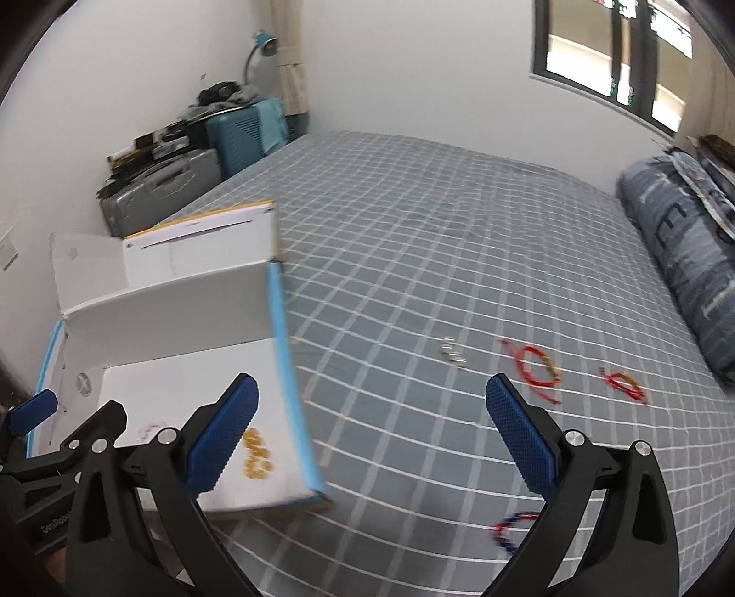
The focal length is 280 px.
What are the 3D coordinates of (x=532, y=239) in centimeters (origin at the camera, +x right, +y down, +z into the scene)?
(38.3, -14.7, 60.5)

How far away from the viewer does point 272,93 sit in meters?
0.982

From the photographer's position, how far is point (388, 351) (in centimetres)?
34.8

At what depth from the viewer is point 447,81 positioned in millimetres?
824

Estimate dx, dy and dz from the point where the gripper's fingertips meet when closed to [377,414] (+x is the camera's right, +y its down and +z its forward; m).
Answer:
(0.001, 0.086, 0.154)

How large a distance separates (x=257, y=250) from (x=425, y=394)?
378 millimetres

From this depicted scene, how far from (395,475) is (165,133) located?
1.212 m

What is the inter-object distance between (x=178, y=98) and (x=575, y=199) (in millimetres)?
1549

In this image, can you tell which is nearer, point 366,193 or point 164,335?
point 164,335

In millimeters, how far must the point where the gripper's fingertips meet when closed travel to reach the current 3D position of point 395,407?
181

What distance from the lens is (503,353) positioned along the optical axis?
34.8cm

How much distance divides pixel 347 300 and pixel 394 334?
0.091 m

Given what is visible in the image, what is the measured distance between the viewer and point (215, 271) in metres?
0.264

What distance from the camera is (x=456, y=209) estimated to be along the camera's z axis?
26.95 inches

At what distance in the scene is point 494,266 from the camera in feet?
1.665

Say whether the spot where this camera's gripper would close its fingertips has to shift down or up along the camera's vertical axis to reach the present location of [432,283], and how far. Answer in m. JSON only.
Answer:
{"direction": "up", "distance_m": 0.063}

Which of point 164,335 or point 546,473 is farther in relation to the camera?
point 164,335

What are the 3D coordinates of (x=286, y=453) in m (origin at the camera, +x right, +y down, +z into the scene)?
(-0.089, 0.154, 0.245)

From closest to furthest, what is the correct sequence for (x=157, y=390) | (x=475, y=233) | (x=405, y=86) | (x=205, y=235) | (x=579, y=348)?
(x=157, y=390)
(x=579, y=348)
(x=205, y=235)
(x=475, y=233)
(x=405, y=86)

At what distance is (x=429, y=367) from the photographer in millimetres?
332

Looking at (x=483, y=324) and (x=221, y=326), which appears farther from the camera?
(x=483, y=324)

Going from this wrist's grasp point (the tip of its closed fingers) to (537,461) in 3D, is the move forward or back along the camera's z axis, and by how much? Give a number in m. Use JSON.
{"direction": "back", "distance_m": 0.066}

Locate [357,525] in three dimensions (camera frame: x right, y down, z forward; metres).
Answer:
(-0.016, 0.204, 0.196)

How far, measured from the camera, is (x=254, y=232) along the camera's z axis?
0.474m

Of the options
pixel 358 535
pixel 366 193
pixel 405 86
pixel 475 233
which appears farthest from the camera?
pixel 405 86

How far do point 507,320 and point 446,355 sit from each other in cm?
12.7

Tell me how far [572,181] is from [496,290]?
2.601 ft
